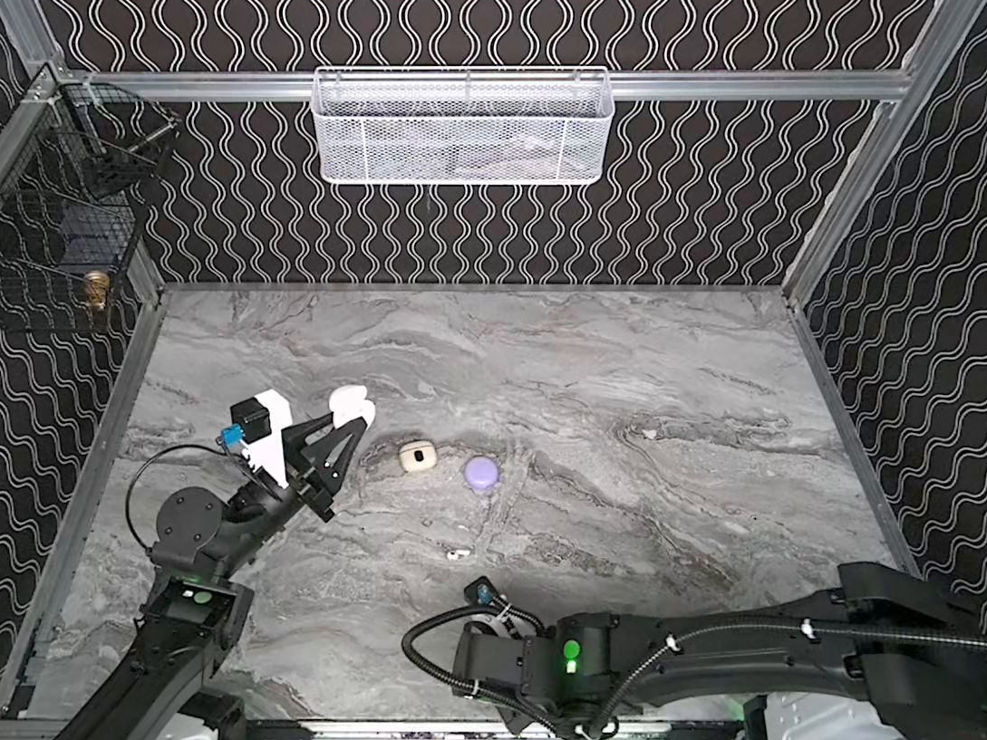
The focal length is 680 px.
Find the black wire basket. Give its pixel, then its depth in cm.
(48, 236), 95.5 cm
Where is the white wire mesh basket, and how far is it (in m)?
(399, 127), 1.038 m
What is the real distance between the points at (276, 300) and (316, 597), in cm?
54.9
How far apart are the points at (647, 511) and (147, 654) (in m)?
0.672
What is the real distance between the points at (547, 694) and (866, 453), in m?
0.766
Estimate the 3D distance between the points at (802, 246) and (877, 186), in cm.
16.2
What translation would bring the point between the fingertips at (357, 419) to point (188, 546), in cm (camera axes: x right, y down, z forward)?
-12.5, 9.4, -15.2
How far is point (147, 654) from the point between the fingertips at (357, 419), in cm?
28.8
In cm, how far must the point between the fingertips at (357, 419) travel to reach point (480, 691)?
28.9
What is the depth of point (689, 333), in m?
1.174
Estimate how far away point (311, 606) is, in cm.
87.7
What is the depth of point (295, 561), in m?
0.915
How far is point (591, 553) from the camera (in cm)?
91.8
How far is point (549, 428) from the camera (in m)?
1.047
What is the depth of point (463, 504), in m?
0.966
